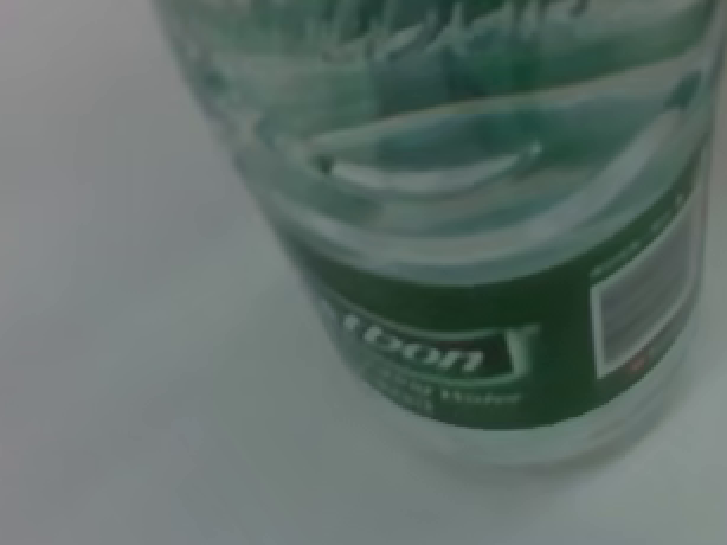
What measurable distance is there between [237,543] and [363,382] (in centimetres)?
4.1

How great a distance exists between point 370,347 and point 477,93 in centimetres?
6.1

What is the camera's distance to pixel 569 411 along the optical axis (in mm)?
199

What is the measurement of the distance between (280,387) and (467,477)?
0.119 feet

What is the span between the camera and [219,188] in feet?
0.864

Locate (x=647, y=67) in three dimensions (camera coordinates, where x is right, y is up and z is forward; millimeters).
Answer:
(28, 20, 140)

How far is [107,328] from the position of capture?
255 millimetres

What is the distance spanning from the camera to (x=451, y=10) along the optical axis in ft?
0.415

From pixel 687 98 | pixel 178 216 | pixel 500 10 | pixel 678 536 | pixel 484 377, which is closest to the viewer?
pixel 500 10

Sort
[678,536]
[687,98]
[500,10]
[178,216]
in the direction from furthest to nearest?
1. [178,216]
2. [678,536]
3. [687,98]
4. [500,10]

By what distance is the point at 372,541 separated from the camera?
23.0 cm

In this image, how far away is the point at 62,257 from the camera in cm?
26.3

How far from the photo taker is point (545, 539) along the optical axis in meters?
0.225

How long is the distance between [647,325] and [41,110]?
0.136 metres

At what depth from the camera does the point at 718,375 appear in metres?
0.232

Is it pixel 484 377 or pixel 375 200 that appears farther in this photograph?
pixel 484 377

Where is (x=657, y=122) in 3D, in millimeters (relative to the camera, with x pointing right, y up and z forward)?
(30, 15, 147)

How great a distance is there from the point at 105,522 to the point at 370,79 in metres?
0.132

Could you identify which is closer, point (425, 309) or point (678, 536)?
point (425, 309)

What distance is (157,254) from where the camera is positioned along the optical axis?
0.260 meters

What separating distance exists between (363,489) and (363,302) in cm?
7.1

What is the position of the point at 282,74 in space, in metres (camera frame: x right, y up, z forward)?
(-0.007, 0.018, 0.132)

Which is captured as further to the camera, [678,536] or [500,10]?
[678,536]
